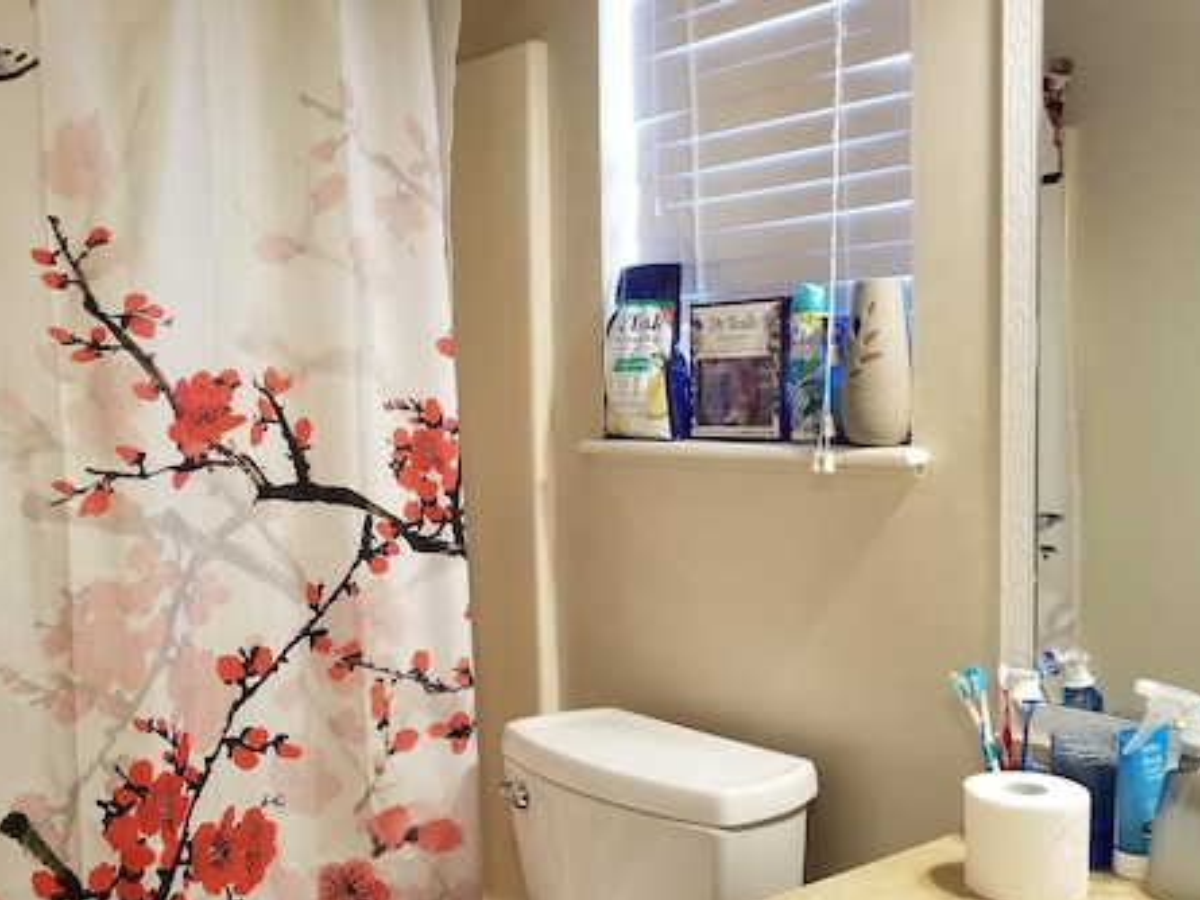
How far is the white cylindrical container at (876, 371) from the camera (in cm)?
149.1
